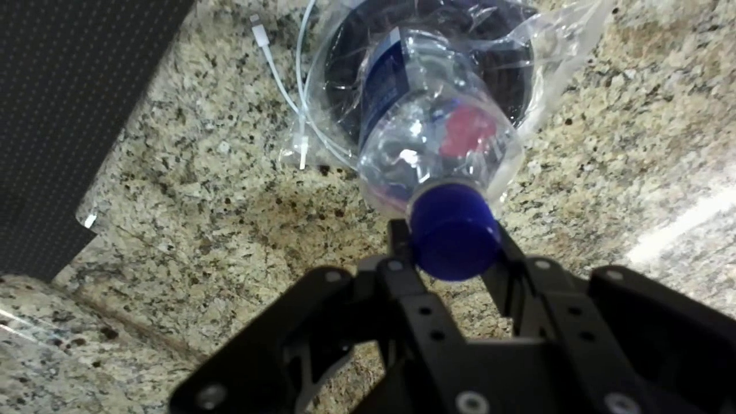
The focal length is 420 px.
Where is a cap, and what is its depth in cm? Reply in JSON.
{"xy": [453, 225], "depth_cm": 13.6}
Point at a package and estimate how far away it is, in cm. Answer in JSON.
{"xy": [527, 45], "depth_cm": 26.4}
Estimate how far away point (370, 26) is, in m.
0.262
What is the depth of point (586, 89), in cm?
29.3
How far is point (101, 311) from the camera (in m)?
0.294
